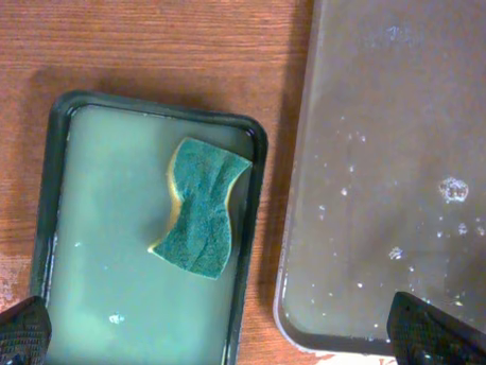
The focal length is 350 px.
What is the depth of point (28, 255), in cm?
32.7
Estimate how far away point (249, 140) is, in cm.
32.5
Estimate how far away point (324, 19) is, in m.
0.349
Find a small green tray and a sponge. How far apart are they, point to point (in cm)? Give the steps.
Small green tray: pixel (52, 210), depth ~ 31.5 cm
Sponge: pixel (200, 207), depth ~ 31.4 cm
Difference in the image plane ~ 13.5 cm
Depth difference = 31.5 - 31.4 = 0.1 cm
Total distance = sqrt(difference in the image plane**2 + depth difference**2) = sqrt(13.5**2 + 0.1**2) = 13.5 cm
